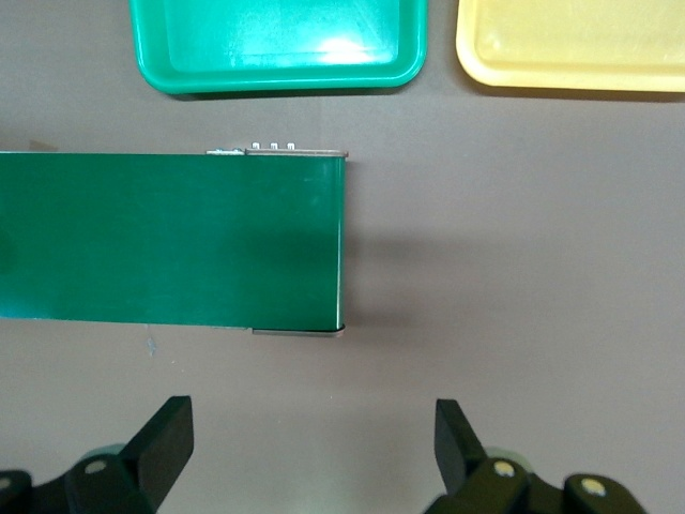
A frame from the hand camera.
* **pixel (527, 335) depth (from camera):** 43.2 cm
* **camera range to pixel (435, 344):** 43.9 cm
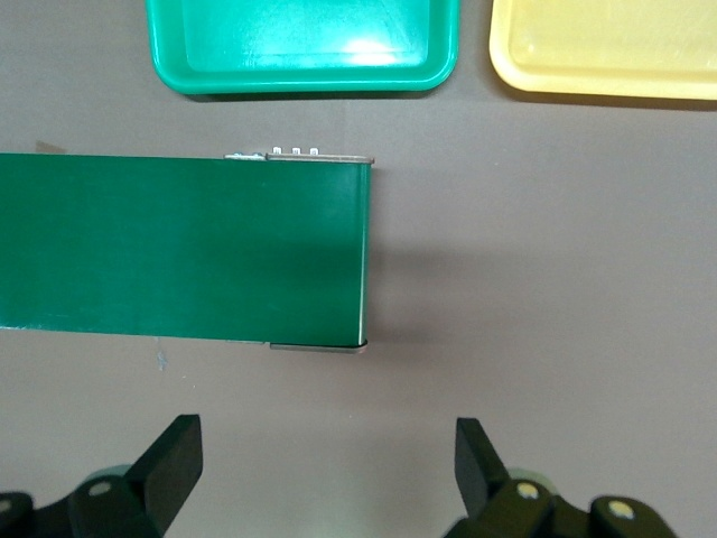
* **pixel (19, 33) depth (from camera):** 38.2 cm
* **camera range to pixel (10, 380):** 46.9 cm
